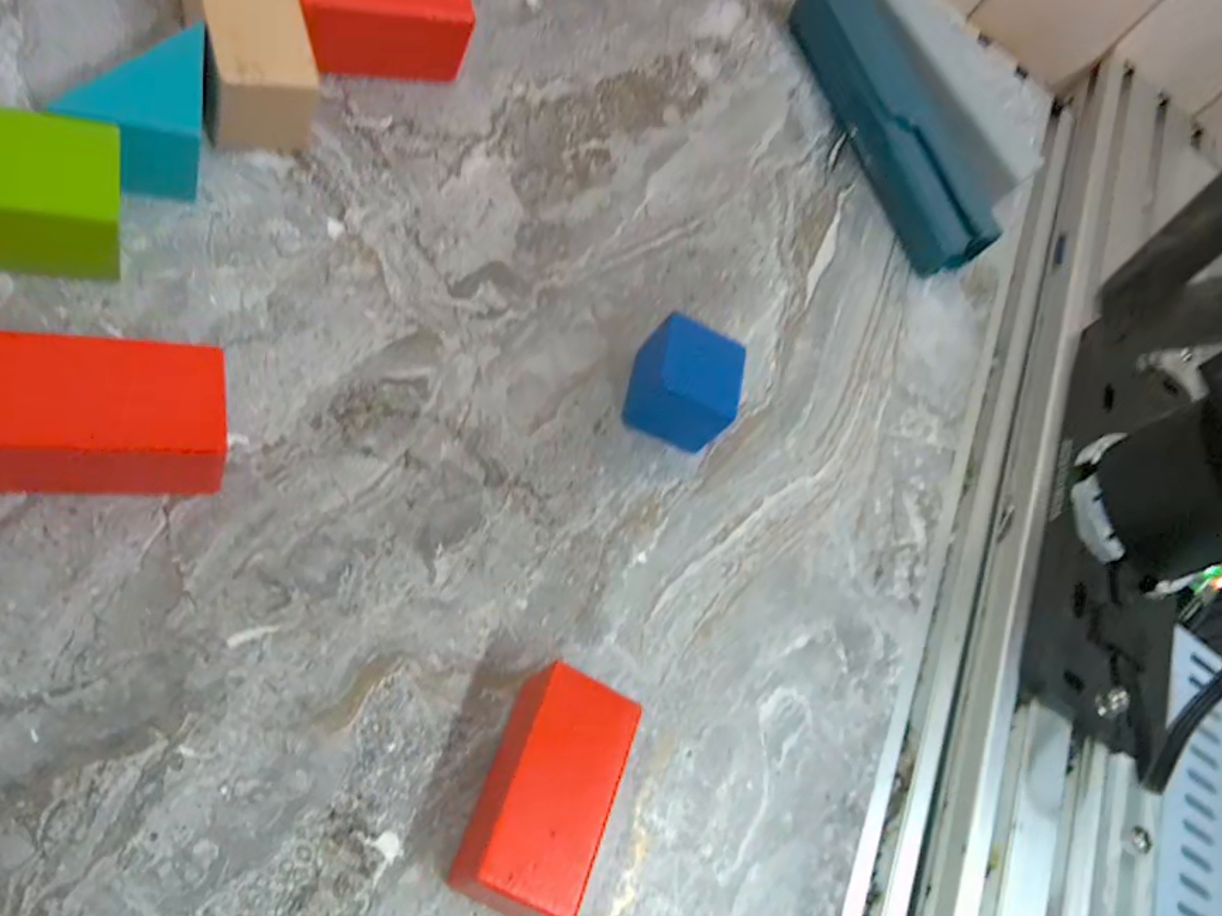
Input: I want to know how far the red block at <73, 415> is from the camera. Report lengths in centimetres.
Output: 22.7cm
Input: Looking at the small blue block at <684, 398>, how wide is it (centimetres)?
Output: 3.8cm
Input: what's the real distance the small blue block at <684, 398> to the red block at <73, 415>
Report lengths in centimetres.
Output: 17.5cm
